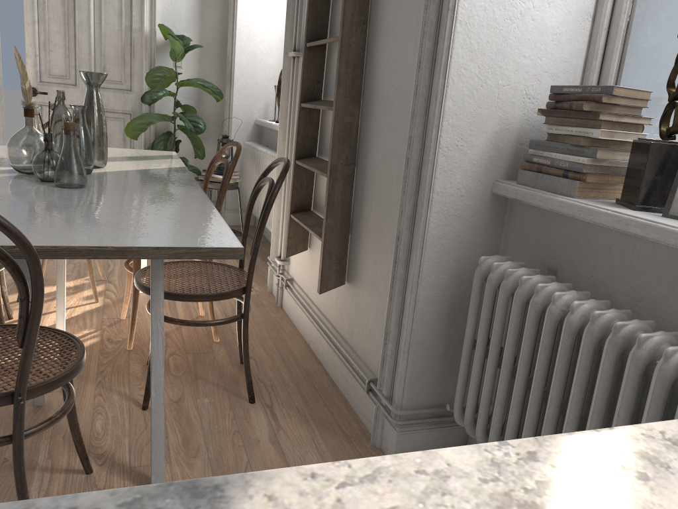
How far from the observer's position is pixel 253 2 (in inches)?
190

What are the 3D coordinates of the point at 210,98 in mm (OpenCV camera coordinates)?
(-1152, -1448, 5279)

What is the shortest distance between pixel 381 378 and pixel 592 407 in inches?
32.6

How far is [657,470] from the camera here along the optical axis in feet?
1.07

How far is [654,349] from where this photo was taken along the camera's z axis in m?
1.14

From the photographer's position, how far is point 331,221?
2.30 m

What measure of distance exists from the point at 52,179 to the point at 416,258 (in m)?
1.27

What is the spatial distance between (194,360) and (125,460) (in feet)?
2.47

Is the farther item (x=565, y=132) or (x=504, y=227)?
(x=504, y=227)

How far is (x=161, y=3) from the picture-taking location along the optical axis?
4945 mm

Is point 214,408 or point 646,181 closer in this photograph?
point 646,181

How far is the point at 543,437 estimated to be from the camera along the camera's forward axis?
35 cm

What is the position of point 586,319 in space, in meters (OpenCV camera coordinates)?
(0.56, 0.14, 1.32)

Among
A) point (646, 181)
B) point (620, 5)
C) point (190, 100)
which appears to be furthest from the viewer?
point (190, 100)

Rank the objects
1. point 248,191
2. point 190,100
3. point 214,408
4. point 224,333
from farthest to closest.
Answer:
point 190,100 > point 248,191 > point 224,333 > point 214,408

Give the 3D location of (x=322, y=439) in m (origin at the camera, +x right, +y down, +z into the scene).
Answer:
(-0.06, 0.63, 2.05)

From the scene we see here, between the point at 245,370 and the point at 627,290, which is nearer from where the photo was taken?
the point at 627,290

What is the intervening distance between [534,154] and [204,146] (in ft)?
13.7

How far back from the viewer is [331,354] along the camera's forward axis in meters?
2.52

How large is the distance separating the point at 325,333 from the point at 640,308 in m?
1.44

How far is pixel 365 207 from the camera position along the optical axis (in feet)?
7.27

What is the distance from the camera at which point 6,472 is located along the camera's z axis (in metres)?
1.72

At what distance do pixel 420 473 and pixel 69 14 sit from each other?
224 inches
